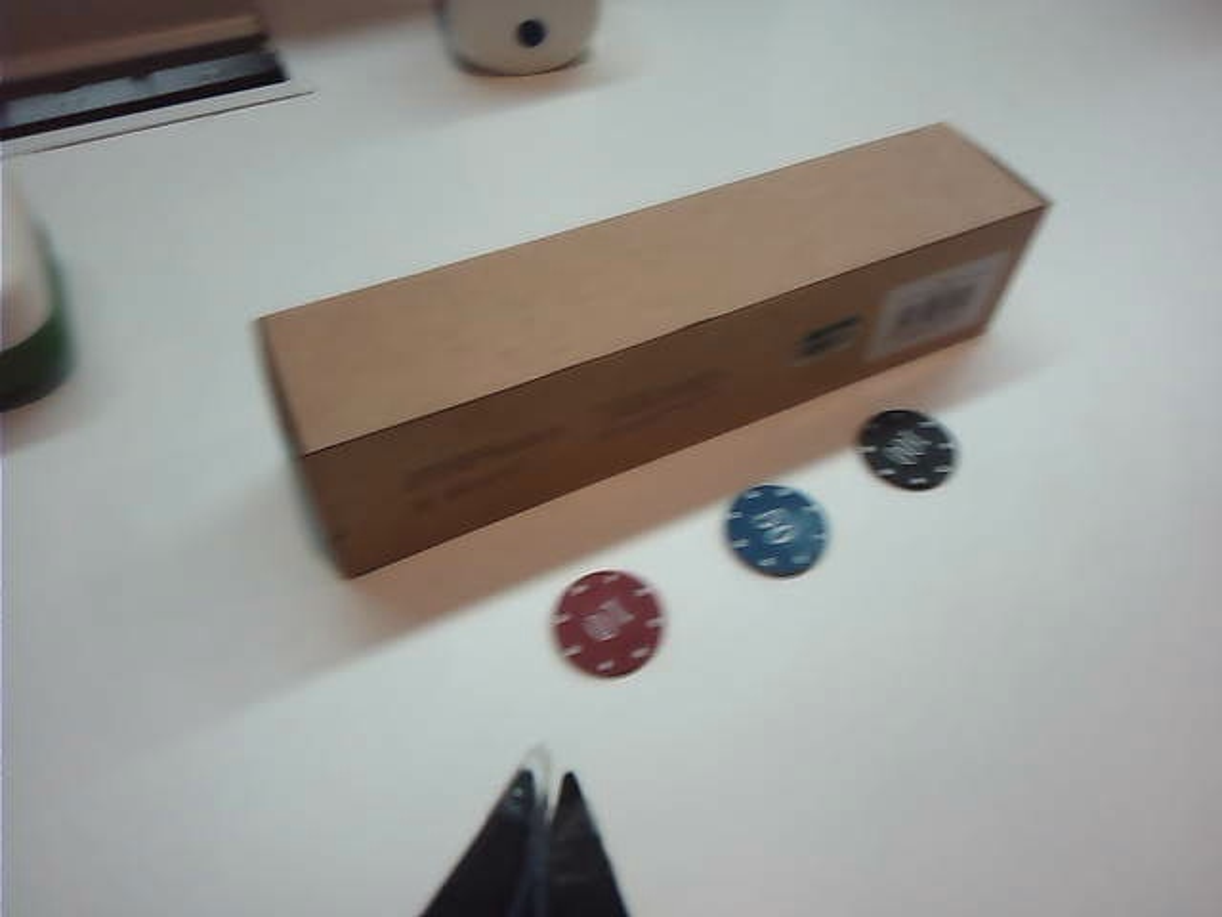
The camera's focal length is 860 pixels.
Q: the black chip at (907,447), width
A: About 1.6 inches
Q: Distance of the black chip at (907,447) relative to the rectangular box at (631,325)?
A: About 5.2 inches
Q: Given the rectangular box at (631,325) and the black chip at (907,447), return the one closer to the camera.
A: The rectangular box
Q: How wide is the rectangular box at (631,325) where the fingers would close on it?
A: About 3.6 inches
